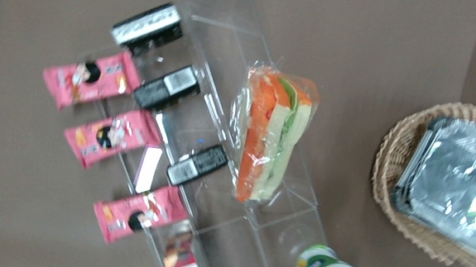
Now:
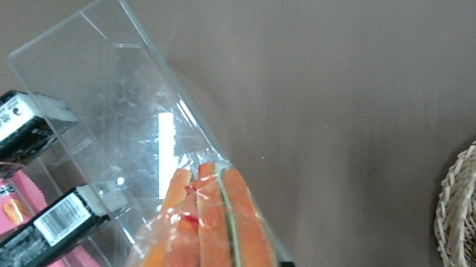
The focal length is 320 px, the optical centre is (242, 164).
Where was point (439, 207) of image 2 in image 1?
[379, 152]
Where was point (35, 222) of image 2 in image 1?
[164, 78]
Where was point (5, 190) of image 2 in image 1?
[119, 67]
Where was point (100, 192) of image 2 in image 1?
[207, 70]
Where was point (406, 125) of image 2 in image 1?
[372, 98]
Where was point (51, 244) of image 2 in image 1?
[170, 93]
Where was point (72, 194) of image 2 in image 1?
[189, 68]
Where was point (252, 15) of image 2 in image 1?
[294, 2]
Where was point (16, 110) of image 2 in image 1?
[170, 14]
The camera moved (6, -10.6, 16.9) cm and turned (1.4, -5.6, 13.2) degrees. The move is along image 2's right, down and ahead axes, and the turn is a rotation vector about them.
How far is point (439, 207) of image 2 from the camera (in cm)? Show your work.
Match in image 1: (379, 152)
Lens distortion: small
Corrected for the turn = (379, 152) rotated by (-1.4, 5.6, -13.2) degrees = (411, 123)
Parallax in y = 123 − 207 = -84 px
Pixels from centre = 123 − 164 = -41 px
Depth = (focal length × move down − pixels from centre × move ahead) / parallax = (320 × (-10.6) − (-41) × 16.9) / (-84) = (-3392 − (-692.9)) / (-84) = -2699.1 / (-84) = 32.1 cm
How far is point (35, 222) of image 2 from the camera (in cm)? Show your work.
Match in image 1: (164, 78)
Lens distortion: small
Corrected for the turn = (164, 78) rotated by (-1.4, 5.6, -13.2) degrees = (180, 104)
Parallax in x = 180 − 35 = 145 px
Pixels from centre = 180 − 242 = -62 px
Depth = (focal length × move right − pixels from centre × move ahead) / parallax = (320 × 6 − (-62) × 16.9) / 145 = (1920 − (-1047.8)) / 145 = 2967.8 / 145 = 20.5 cm
